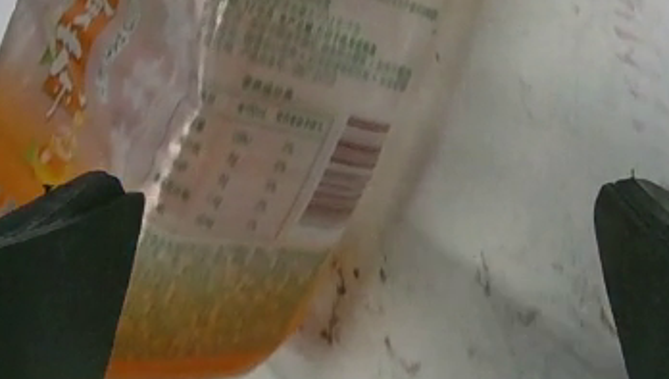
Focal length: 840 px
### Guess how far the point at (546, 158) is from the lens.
166mm

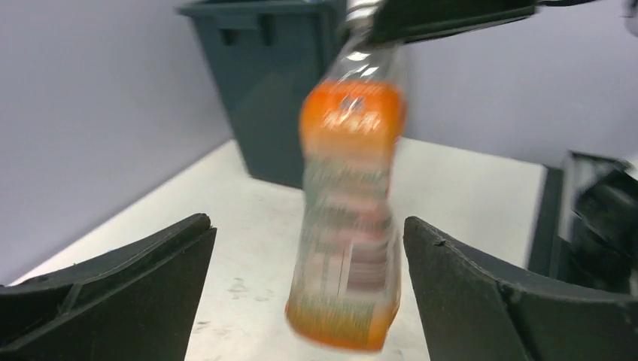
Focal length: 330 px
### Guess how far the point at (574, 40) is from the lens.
555mm

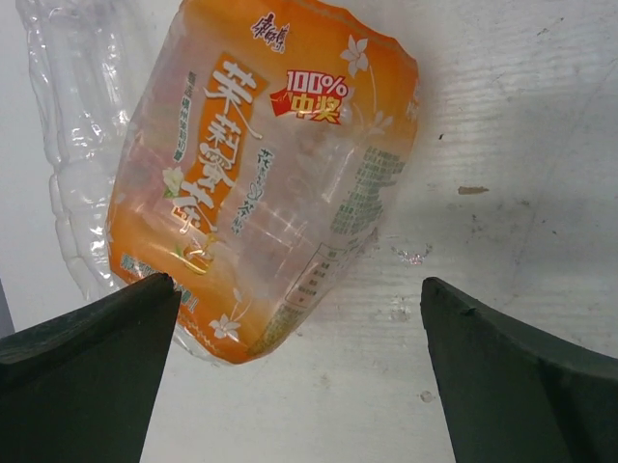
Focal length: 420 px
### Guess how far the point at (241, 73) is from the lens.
143mm

